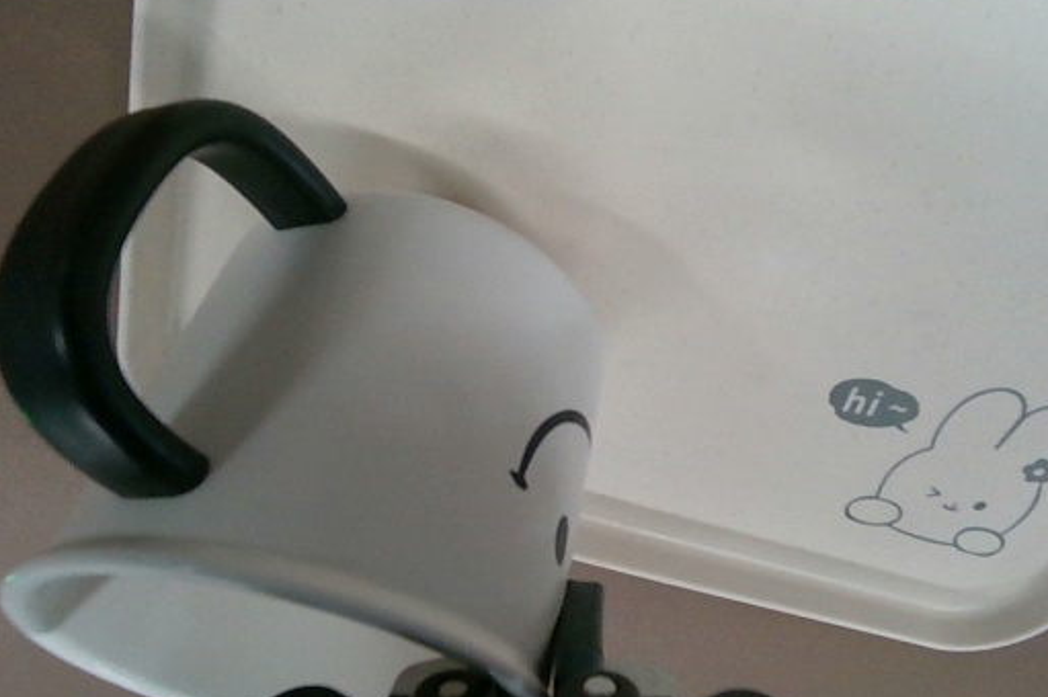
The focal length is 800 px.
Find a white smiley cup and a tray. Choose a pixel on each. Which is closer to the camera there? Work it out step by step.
White smiley cup: at (335, 501), depth ≈ 12.0 cm
Tray: at (872, 136), depth ≈ 18.5 cm
Comparison: 12.0 < 18.5
Closer to the camera: white smiley cup
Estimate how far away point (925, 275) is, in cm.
20.6
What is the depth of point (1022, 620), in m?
0.275
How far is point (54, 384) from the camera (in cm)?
9.6
